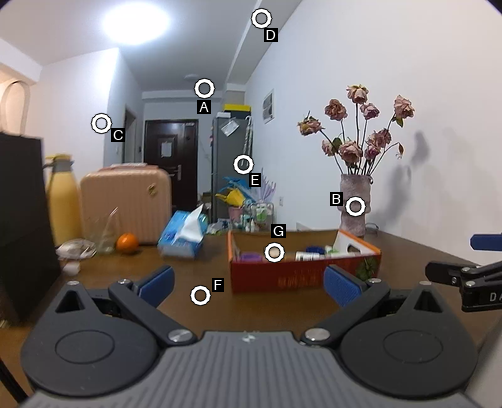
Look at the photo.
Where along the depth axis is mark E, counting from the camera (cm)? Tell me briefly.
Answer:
Somewhere near 333.0 centimetres.
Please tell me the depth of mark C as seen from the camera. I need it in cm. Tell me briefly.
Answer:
Depth: 232.8 centimetres.
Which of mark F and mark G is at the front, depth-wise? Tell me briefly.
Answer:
Should be mark F.
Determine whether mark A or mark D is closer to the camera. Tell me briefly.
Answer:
Mark D is the nearer one.
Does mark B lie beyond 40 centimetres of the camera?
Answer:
Yes
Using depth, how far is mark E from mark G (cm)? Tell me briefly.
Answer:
roughly 283.4 centimetres
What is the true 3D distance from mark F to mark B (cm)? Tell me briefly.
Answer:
approx 65.4 centimetres
